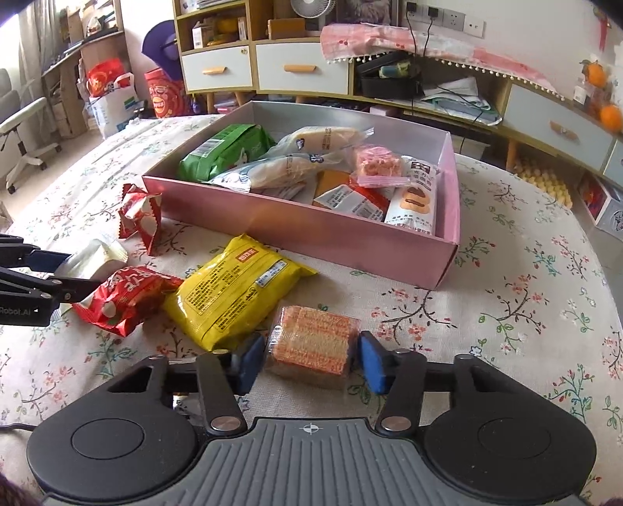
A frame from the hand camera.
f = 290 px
When pixel (375, 96) and the wafer pack located at (312, 350) are compared by distance to the camera, the closer is the wafer pack located at (312, 350).
When pixel (517, 297) and pixel (400, 187) are compared by distance to the camera, the closer is pixel (517, 297).
When pixel (401, 146) and pixel (463, 255) are compared by distance to the camera, the closer is pixel (463, 255).
When the pink box located at (296, 234) and pixel (183, 327) are compared by distance to the camera, the closer is pixel (183, 327).
Pixel (300, 172) appears at a camera distance of 24 centimetres.
